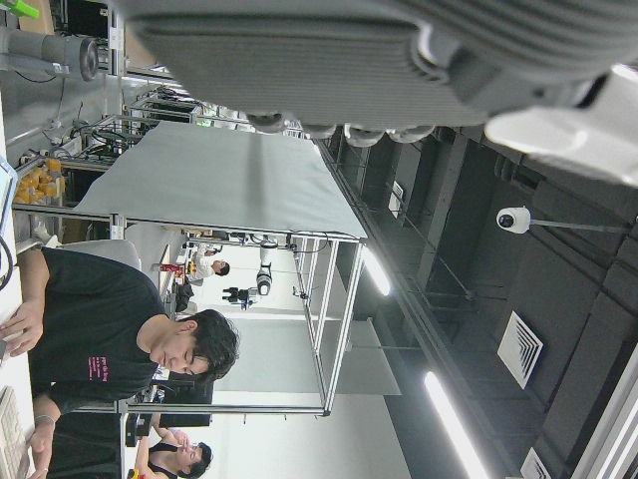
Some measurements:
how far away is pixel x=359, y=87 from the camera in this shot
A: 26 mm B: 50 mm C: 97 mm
C
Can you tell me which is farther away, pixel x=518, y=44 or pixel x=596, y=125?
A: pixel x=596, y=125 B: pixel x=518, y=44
A
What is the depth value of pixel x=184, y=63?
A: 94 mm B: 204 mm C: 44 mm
A
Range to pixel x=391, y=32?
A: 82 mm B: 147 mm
A
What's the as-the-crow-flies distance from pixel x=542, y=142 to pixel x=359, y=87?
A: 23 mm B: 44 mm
B
